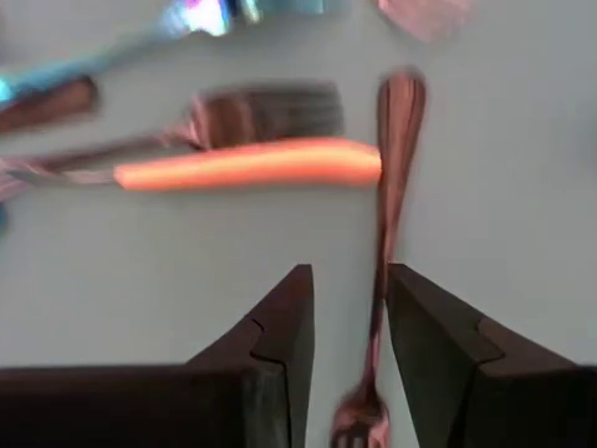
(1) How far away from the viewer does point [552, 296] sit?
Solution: 168 millimeters
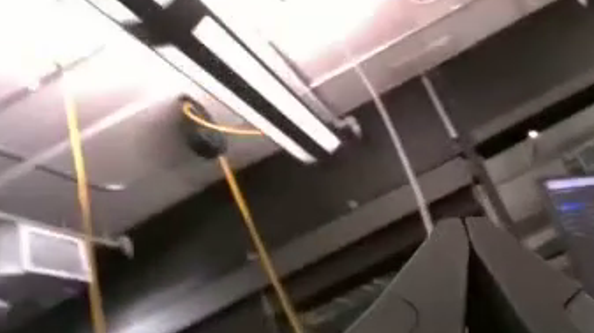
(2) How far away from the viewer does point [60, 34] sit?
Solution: 2530 millimeters
